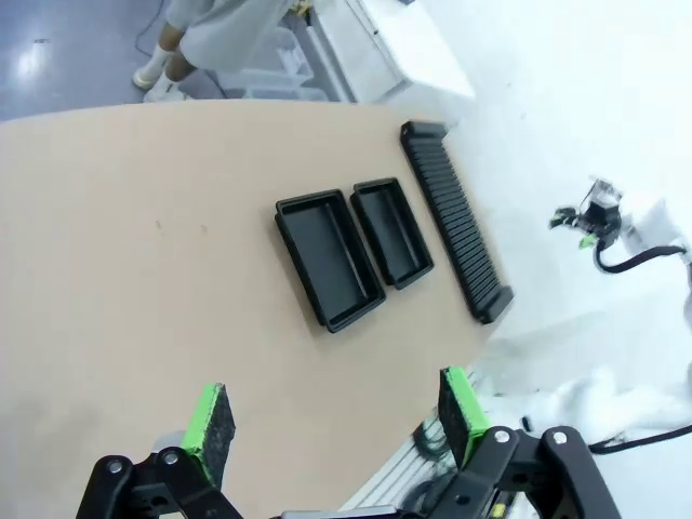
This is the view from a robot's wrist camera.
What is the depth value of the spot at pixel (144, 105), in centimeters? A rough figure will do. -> about 42cm
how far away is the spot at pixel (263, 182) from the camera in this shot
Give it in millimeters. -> about 529mm
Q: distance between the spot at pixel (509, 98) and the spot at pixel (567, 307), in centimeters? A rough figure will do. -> about 108cm
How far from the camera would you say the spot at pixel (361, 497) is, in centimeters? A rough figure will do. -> about 66cm
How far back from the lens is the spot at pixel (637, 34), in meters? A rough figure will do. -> about 1.16m
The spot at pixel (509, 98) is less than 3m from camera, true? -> yep
